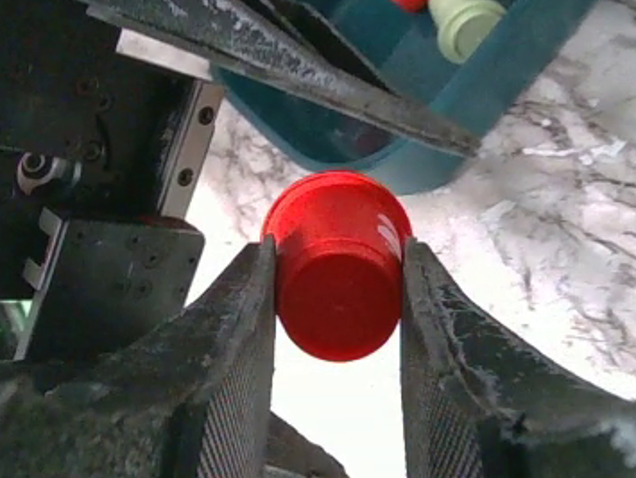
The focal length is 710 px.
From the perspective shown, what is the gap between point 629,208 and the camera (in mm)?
298

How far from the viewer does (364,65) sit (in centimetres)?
18.4

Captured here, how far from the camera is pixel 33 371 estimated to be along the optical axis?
0.576 ft

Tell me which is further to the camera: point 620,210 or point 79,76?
point 620,210

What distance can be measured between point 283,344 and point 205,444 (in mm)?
311

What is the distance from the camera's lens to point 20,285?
0.640 feet

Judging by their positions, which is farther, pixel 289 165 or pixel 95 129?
pixel 289 165

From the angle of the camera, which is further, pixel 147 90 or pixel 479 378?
pixel 147 90

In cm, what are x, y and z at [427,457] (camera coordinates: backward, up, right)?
(-8.2, -2.5, 1.3)

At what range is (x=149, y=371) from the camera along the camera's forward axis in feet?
0.276

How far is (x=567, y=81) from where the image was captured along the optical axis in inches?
13.03

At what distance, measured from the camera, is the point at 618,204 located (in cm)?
30.0

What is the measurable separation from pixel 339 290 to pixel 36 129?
0.088 metres

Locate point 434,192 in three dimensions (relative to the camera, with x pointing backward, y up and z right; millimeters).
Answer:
(-355, 24, 59)

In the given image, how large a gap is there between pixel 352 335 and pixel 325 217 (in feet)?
0.080

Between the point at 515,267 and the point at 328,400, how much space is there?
113 millimetres

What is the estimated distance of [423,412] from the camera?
0.285ft
